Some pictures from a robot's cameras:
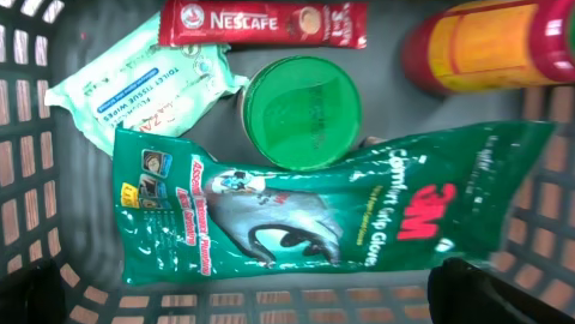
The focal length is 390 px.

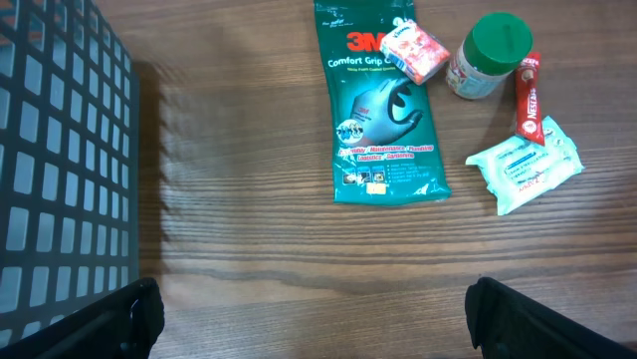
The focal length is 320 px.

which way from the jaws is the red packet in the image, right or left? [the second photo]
right
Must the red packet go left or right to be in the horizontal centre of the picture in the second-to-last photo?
right
